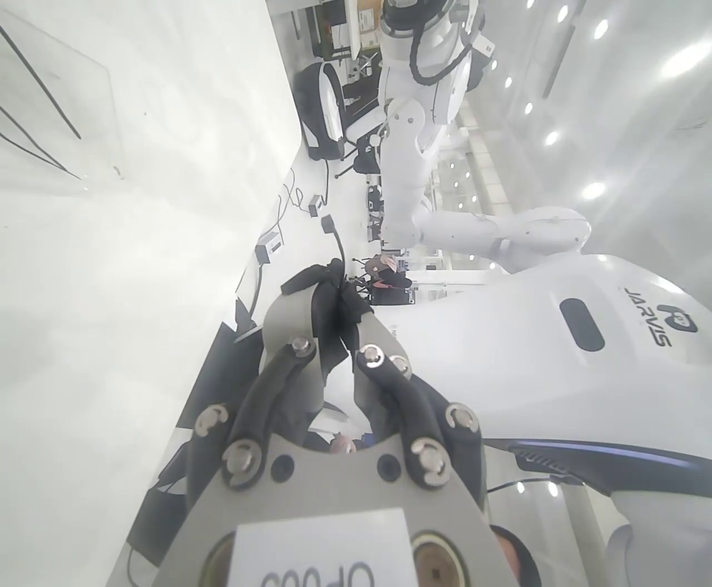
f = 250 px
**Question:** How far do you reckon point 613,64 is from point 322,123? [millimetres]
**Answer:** Around 4245 mm.

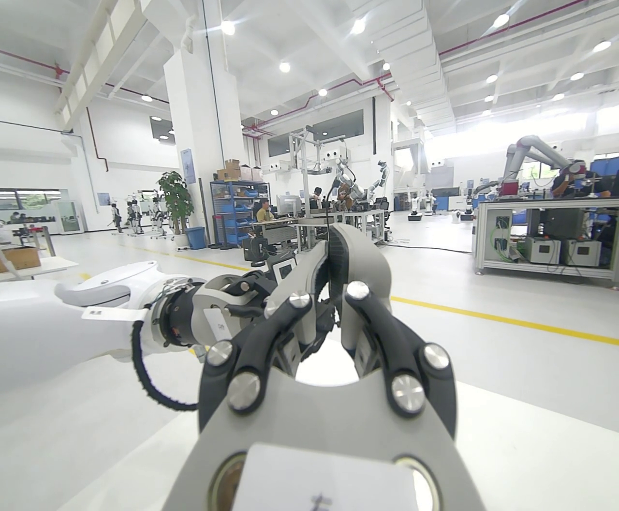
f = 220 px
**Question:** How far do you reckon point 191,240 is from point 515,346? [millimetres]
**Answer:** Around 5757 mm.

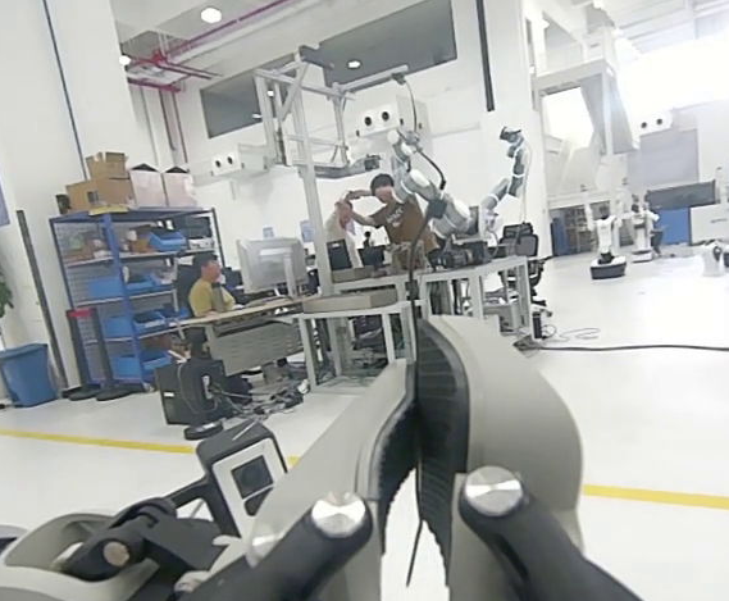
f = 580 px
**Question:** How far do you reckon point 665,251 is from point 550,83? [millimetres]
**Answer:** Around 2470 mm.

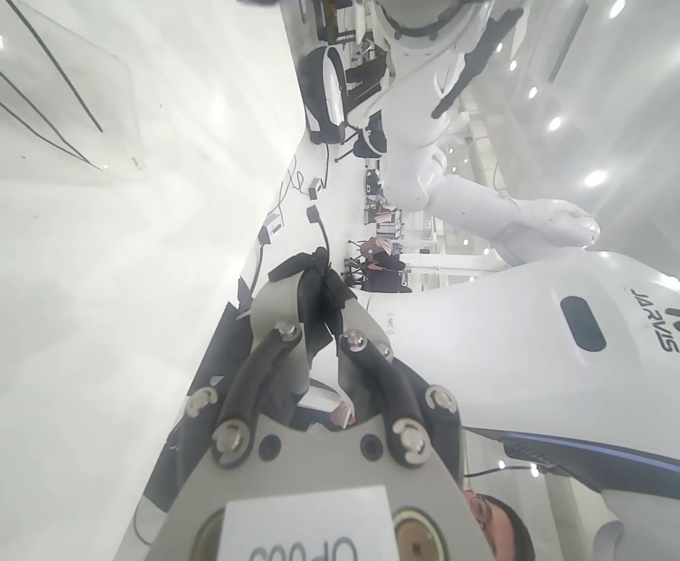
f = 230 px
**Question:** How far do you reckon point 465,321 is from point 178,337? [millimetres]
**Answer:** Around 397 mm.

